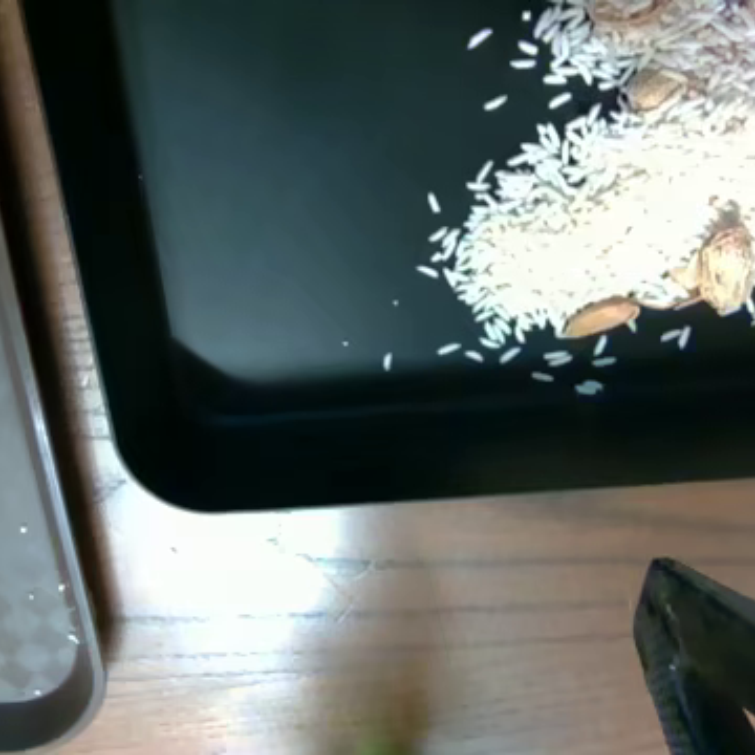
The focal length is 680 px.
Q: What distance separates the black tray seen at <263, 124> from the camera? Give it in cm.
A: 19.1 centimeters
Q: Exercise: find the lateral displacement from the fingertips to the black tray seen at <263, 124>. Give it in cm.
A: left: 0.8 centimeters
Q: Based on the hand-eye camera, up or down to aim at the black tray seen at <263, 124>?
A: up
